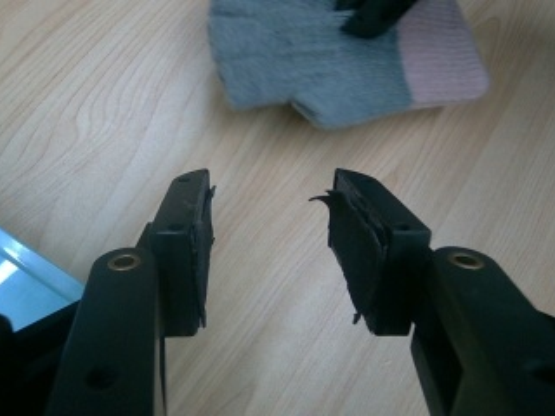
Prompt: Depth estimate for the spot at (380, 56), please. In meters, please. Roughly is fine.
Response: Estimated at 0.22 meters.

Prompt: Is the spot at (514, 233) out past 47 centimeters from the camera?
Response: no

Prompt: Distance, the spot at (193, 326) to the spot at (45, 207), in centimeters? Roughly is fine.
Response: Close to 14 centimeters.

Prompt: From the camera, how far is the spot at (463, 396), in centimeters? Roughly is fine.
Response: Roughly 6 centimeters from the viewpoint.

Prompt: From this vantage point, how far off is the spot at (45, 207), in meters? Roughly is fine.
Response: That's 0.18 meters.

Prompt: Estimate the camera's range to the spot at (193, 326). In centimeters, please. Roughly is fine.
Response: Somewhere near 8 centimeters.

